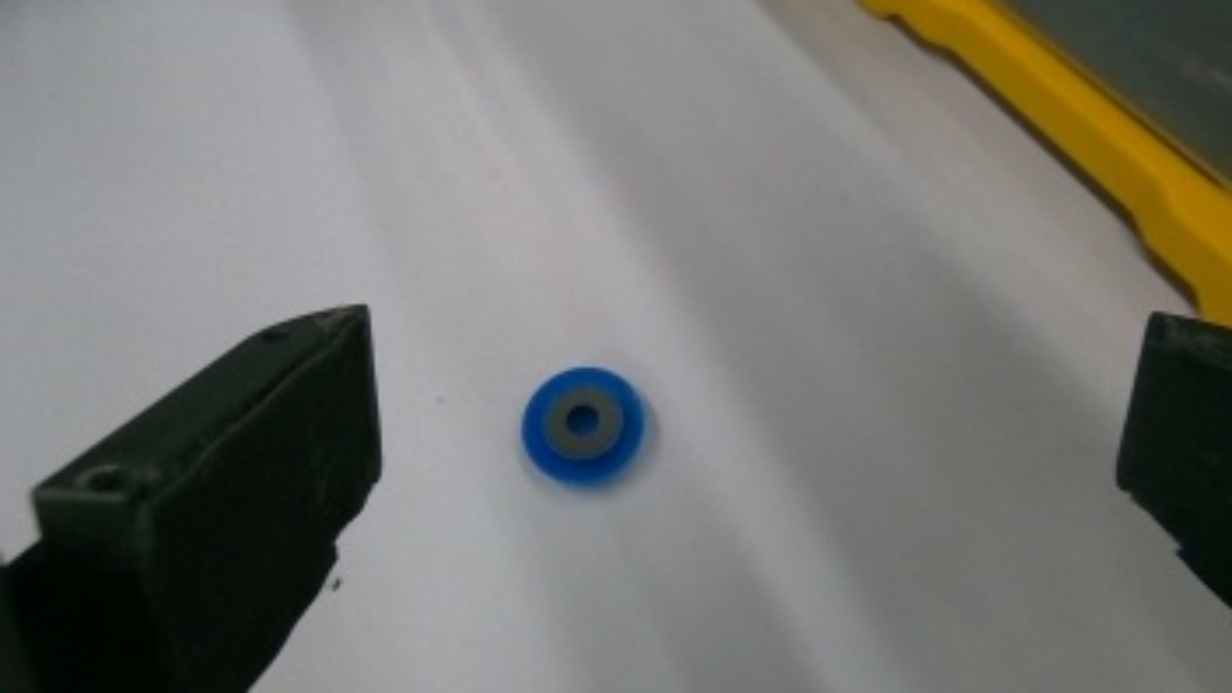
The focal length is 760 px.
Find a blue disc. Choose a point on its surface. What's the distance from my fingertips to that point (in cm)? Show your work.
Where the fingertips would meet: pixel (731, 317), depth: about 11.2 cm
Blue disc: pixel (586, 414), depth: about 18.4 cm
Forward = object depth - fingertip depth = 18.4 - 11.2 = 7.2 cm
Right of the fingertips: about -2.9 cm
Down from the fingertips: about 2.8 cm
Total distance = sqrt(forward^2 + right^2 + down^2) = sqrt(7.2^2 + (-2.9)^2 + 2.8^2) = 8.3 cm
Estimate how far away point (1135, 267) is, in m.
0.206
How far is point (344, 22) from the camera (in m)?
0.271
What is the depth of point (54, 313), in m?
0.208
